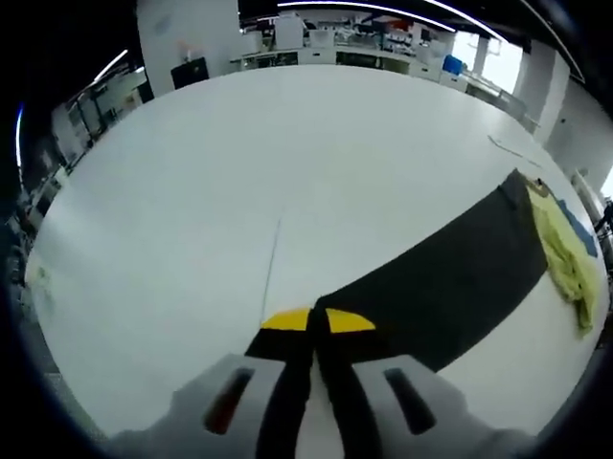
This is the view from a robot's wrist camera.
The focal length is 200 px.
Query: How much deeper does the white table at pixel (239, 163) sit in the image than the black sleeve at pixel (442, 282)? Give it in meters.
Result: 0.103 m
Query: How far would I have to move to get from the black sleeve at pixel (442, 282) to the white table at pixel (239, 163) in a straight line? Give it in meters.
Result: 0.254 m
Query: please estimate depth for the spot at (252, 208)
Give it in meters.
Result: 0.188 m
Query: Which is further off, the spot at (450, 316) or the spot at (465, 195)?
Result: the spot at (465, 195)
Query: Depth check: which is nearer the camera, the spot at (202, 248) or the spot at (202, 192)?
Result: the spot at (202, 248)
Query: does the spot at (186, 245) exceed 0.074 m in distance from the camera
Yes or no?
Result: yes
